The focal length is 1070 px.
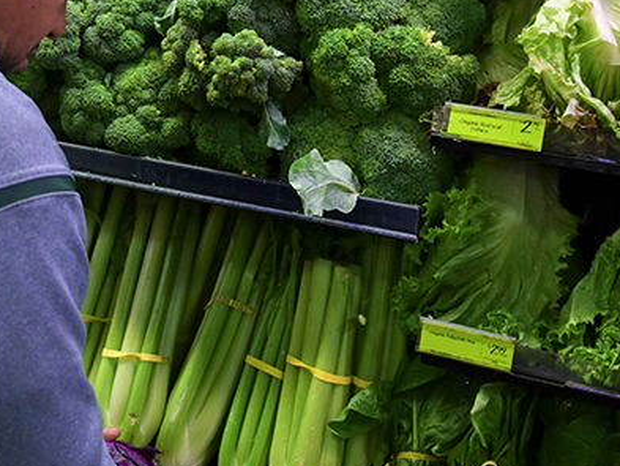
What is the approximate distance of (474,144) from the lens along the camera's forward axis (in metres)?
2.27

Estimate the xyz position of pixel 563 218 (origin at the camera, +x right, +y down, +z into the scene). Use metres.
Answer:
(0.60, -0.03, 2.51)

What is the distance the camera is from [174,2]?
2.55 meters

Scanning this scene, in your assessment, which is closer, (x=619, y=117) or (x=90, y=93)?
(x=619, y=117)

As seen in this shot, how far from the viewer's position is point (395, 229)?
2.37 metres

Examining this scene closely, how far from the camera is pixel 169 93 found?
2.60 m

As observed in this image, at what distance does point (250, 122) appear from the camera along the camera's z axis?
2563mm

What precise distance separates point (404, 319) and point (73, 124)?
3.20ft

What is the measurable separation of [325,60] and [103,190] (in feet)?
3.08

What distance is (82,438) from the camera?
1.35m

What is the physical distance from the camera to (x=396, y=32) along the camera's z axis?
7.84 feet

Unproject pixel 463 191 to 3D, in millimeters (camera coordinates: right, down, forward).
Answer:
(341, -92, 2383)

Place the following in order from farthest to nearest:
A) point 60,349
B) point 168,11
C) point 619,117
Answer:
point 168,11 → point 619,117 → point 60,349

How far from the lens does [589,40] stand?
2.21m

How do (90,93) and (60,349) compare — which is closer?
(60,349)

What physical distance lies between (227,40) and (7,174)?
1.26 meters

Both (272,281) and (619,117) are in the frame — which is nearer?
(619,117)

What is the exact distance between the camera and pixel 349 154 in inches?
97.5

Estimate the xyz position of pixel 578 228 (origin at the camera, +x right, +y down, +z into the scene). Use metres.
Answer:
(0.65, -0.01, 2.57)

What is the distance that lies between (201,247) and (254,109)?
546mm

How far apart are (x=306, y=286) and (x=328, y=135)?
0.44 metres

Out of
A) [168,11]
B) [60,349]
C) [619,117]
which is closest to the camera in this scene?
[60,349]

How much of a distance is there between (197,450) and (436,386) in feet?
2.24
